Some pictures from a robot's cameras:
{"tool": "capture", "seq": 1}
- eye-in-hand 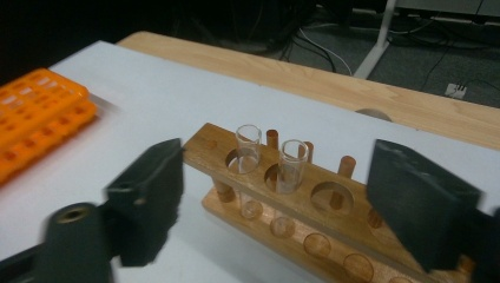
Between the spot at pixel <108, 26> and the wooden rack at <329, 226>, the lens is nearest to the wooden rack at <329, 226>.
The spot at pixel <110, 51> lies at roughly 500 millimetres from the camera.
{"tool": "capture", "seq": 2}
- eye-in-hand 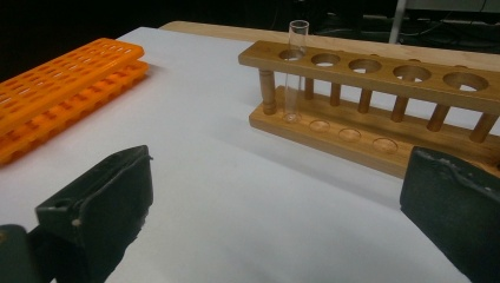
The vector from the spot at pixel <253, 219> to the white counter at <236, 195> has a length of 29 millimetres.
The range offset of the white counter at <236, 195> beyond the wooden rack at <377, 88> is 48 millimetres.
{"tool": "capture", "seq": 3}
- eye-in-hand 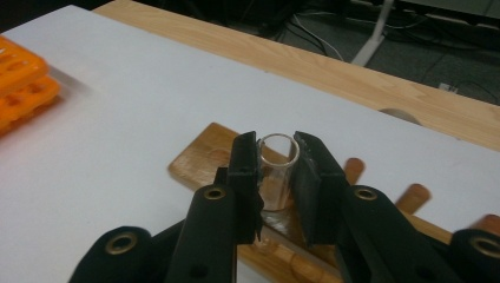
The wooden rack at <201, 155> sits 120 millimetres from the camera.
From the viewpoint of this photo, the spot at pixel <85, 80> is 305 millimetres away.
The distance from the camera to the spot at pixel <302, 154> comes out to 89 millimetres.
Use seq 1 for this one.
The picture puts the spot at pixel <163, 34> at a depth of 1444 millimetres.
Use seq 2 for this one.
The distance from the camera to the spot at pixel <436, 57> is 369 millimetres.
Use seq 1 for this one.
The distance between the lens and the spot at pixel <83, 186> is 277 millimetres.
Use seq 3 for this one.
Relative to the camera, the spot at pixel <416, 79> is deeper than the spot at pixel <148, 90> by 984 millimetres.
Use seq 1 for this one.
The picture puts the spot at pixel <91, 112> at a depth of 341 millimetres.
